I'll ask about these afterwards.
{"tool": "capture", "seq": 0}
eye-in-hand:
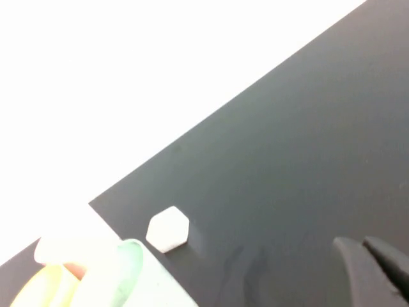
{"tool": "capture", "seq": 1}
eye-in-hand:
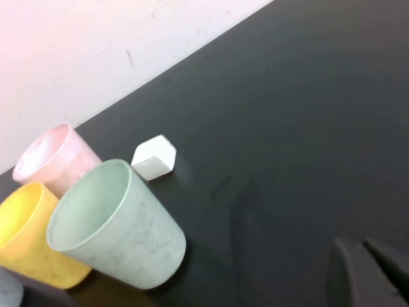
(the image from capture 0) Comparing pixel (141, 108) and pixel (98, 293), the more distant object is pixel (141, 108).
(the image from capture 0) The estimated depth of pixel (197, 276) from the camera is 0.316m.
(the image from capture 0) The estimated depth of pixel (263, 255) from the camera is 0.287m.
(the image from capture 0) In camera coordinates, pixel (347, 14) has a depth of 0.448m.
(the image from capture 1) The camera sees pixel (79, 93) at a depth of 0.593m.
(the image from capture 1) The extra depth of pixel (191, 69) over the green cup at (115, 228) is 0.259m.
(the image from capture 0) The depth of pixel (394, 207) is 0.246m.
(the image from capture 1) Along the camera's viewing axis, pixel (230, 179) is 0.335m out.
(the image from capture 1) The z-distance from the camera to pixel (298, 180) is 0.290m.
